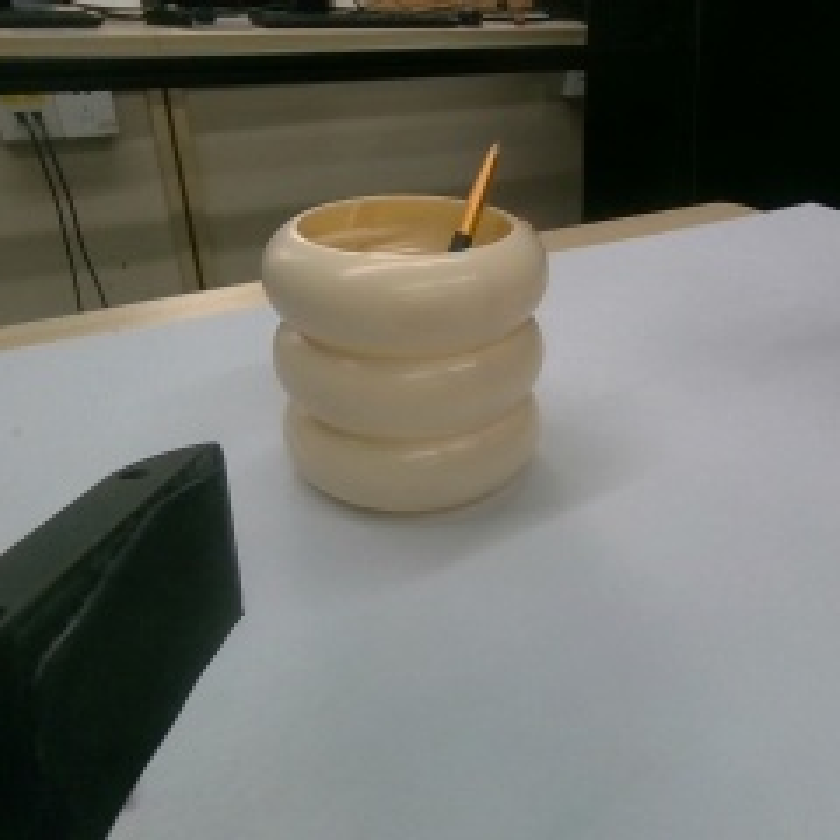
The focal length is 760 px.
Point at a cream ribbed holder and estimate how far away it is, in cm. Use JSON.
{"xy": [407, 351], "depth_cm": 24.9}
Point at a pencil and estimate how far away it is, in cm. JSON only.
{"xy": [484, 173], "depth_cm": 29.4}
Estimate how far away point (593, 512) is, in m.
0.289
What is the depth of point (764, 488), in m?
0.307
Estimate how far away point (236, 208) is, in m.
1.488
